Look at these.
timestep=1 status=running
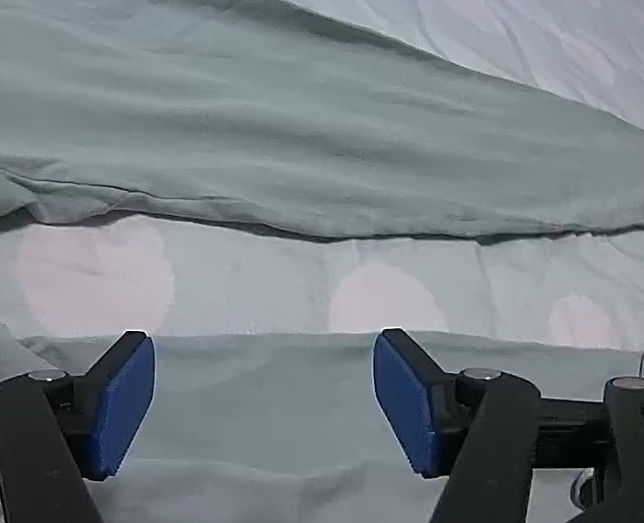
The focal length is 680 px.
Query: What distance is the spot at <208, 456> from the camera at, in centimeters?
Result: 26.1 centimetres.
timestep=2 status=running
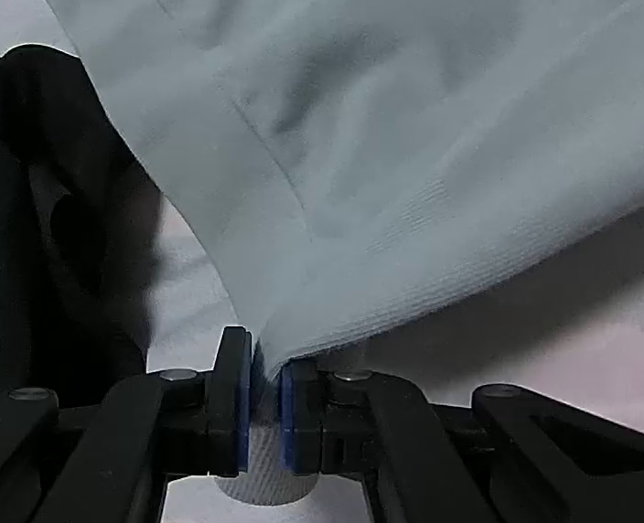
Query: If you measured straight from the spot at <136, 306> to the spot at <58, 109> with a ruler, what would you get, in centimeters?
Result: 7.5 centimetres.
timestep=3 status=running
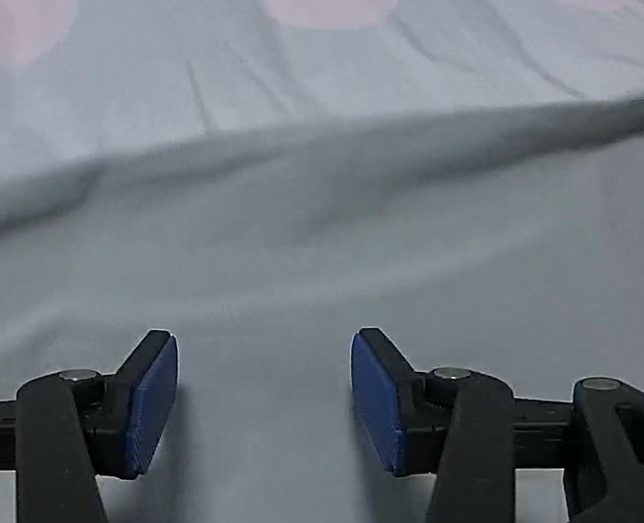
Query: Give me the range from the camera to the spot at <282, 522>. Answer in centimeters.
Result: 16.0 centimetres.
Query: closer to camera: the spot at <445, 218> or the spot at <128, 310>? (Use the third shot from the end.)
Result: The spot at <128, 310>.
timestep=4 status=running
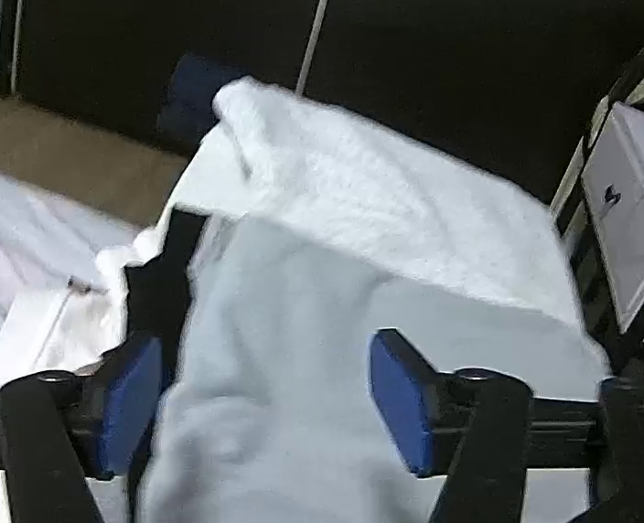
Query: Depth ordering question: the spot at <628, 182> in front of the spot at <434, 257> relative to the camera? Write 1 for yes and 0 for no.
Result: 0
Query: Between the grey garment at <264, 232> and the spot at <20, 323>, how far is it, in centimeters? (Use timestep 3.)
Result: 8.3 centimetres.
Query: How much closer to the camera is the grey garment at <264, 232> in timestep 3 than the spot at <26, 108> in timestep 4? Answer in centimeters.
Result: 147.7 centimetres.
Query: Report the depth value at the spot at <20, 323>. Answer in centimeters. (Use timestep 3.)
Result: 19.0 centimetres.
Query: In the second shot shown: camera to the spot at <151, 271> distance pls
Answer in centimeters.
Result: 23.3 centimetres.
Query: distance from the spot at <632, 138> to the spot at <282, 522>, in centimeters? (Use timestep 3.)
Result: 21.6 centimetres.
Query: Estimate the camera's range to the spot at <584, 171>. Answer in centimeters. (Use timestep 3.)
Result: 25.7 centimetres.
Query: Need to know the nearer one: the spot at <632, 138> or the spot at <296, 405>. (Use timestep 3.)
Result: The spot at <296, 405>.
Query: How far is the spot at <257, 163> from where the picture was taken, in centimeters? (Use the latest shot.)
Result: 47.6 centimetres.
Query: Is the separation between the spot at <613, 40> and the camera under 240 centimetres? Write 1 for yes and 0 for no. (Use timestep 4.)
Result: 1
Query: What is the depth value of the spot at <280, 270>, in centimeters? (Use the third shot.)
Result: 21.5 centimetres.
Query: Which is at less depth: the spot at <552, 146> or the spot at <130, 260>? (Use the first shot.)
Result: The spot at <130, 260>.
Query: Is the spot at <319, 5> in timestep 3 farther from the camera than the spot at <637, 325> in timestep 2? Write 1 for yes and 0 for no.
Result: 1
